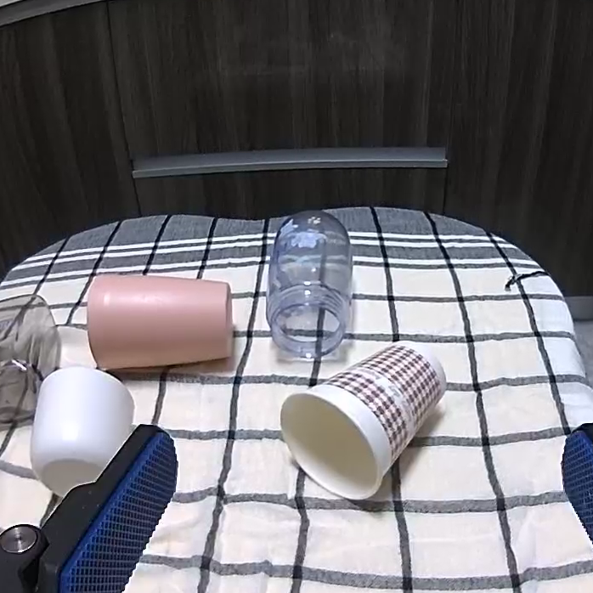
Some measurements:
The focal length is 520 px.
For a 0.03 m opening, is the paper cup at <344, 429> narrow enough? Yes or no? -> no
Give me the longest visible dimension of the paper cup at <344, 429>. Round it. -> 0.10 m
